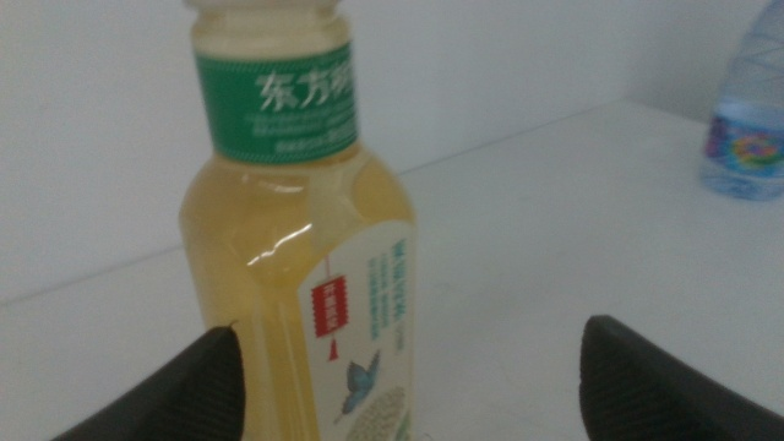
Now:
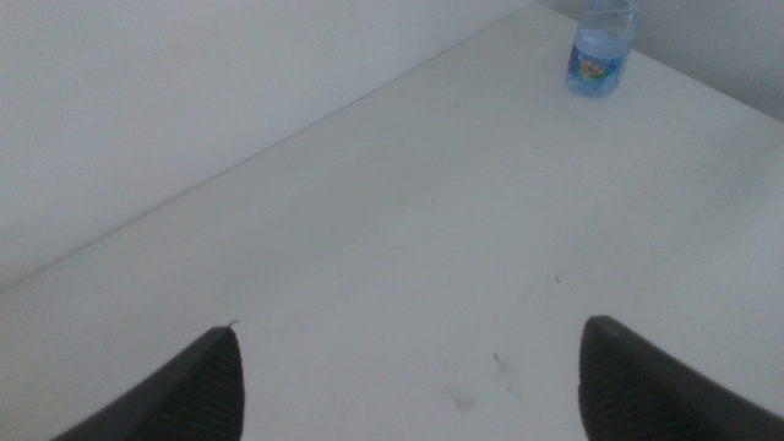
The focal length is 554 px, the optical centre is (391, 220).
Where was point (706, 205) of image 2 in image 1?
out of view
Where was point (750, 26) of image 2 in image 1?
out of view
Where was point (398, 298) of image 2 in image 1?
out of view
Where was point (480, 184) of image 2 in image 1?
[582, 310]
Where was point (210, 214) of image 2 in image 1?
[69, 321]
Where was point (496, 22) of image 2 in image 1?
[574, 109]
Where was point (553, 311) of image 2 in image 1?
out of view
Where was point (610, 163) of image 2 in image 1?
out of view
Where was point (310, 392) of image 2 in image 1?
out of view
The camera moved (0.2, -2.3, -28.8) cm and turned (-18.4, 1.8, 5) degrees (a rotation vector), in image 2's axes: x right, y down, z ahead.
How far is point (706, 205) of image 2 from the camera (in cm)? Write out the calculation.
In image 1: out of view, so can't triangulate
Estimated depth ≈ 58.1 cm
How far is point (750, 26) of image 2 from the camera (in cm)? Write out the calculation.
In image 1: out of view, so can't triangulate
Estimated depth ≈ 73.1 cm
